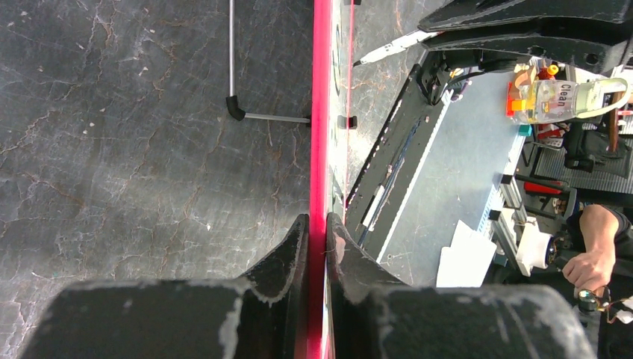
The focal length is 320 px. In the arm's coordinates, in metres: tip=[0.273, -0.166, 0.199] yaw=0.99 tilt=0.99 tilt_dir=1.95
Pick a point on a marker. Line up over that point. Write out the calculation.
Marker: pixel (405, 41)
Going straight down, the gripper lands at: (180, 181)
Error right in the image ≈ 0.127 m
Error up in the image ≈ 0.112 m
Image right, in the arm's axes = (cos(yaw), sin(yaw)) = (cos(0.99), sin(0.99)) = (0.549, 0.836)
Image up, in the arm's axes = (-sin(yaw), cos(yaw)) = (-0.836, 0.549)
Move = error right × image right + error up × image up = 0.127 × (0.549, 0.836) + 0.112 × (-0.836, 0.549) = (-0.024, 0.168) m
New position = tip + move = (0.273, -0.166) + (-0.024, 0.168) = (0.249, 0.002) m
Length of the move = √((-0.024)² + 0.168²) = 0.170 m
Lined up to begin with (within 0.02 m)? 0.170 ≥ 0.02, so no
